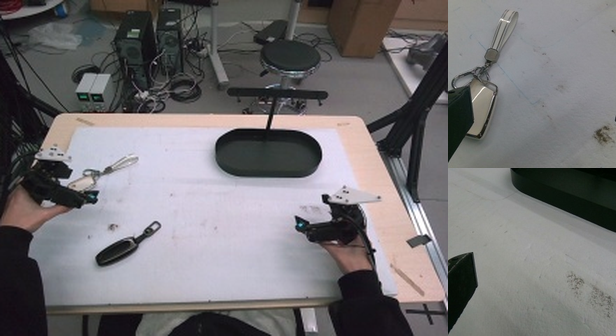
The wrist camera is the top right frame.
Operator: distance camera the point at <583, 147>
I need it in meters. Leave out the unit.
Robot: 0.169
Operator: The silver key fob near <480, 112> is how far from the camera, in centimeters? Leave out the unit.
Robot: 17.1
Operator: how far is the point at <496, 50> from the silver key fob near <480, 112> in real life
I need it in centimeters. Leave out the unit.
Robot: 8.7
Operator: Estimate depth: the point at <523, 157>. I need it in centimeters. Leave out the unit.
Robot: 16.5
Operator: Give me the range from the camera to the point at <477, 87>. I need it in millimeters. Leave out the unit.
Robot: 183
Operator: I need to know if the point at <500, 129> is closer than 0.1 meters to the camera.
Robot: Nope
